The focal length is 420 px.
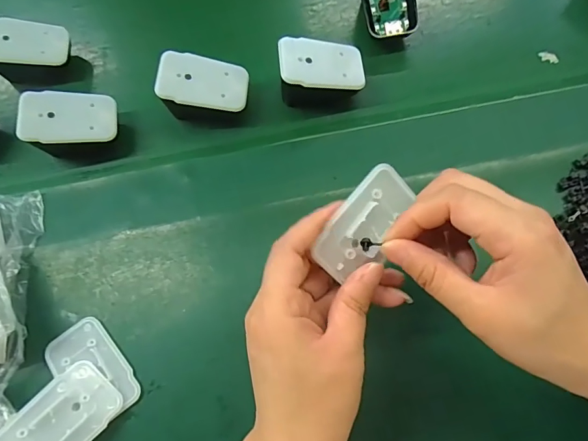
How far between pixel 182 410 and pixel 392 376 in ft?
0.486

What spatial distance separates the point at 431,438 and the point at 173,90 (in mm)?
309

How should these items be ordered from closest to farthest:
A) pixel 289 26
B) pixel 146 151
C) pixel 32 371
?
1. pixel 32 371
2. pixel 146 151
3. pixel 289 26

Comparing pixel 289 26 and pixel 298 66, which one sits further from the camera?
pixel 289 26

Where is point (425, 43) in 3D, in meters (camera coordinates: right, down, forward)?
(0.116, -0.156, 0.365)

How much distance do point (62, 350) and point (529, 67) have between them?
0.428 meters

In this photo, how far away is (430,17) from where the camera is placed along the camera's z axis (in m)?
0.371

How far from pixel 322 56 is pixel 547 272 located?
0.227m

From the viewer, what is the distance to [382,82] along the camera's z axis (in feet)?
1.185

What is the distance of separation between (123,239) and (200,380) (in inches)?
4.58

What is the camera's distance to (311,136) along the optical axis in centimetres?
34.8

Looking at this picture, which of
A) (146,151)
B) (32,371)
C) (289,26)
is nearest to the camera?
(32,371)

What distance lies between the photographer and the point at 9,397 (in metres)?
0.271

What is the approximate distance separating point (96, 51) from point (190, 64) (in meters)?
0.108

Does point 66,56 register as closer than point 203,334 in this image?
No

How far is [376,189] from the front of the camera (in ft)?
0.776

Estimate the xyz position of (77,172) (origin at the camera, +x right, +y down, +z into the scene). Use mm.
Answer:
(-181, -40, 347)

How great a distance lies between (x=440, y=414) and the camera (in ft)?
0.939

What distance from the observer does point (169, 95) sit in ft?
1.021

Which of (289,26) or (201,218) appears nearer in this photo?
(201,218)

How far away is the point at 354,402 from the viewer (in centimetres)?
20.3

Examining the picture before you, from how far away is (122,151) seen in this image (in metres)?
0.350

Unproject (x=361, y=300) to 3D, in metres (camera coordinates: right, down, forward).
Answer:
(0.036, 0.043, 0.222)
